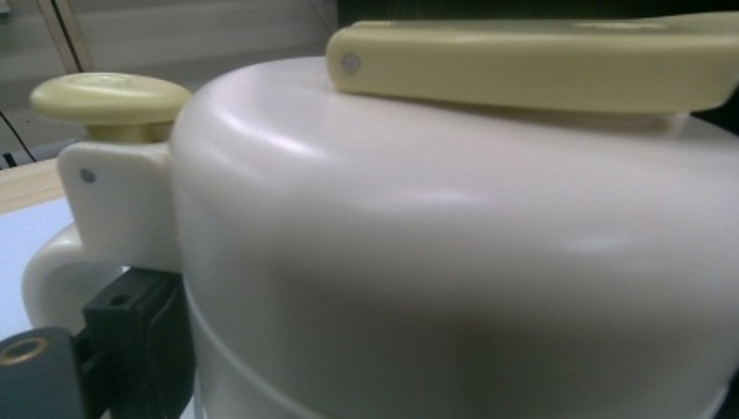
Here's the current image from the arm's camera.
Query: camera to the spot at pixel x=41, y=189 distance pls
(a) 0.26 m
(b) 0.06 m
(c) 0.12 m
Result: a
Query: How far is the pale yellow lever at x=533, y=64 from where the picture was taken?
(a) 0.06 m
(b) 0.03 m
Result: a
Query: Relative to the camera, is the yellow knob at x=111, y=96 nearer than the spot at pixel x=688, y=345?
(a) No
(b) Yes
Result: a
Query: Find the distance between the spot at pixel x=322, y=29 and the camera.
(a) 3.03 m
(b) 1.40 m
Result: b
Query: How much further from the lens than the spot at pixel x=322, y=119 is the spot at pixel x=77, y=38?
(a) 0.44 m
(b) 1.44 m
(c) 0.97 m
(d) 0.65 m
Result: c
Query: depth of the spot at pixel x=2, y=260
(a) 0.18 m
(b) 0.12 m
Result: a
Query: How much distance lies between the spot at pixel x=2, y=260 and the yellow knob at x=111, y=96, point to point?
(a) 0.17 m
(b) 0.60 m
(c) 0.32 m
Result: a
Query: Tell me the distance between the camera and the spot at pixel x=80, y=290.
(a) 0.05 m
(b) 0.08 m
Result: b
